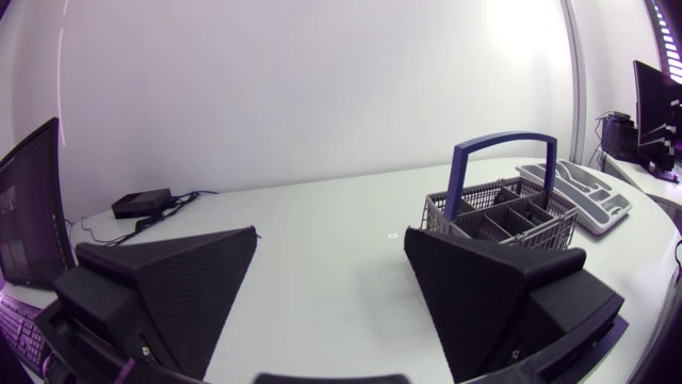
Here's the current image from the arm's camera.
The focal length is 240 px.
Question: distance from camera to the point at (464,30)?
a) 27 inches
b) 41 inches
c) 12 inches
d) 18 inches
Answer: a)

Question: distance from camera to the point at (398,181)?
a) 28 inches
b) 8 inches
c) 55 inches
d) 15 inches
Answer: a)

Question: distance from camera to the point at (241,259)?
a) 3 inches
b) 2 inches
c) 7 inches
d) 1 inch
Answer: a)

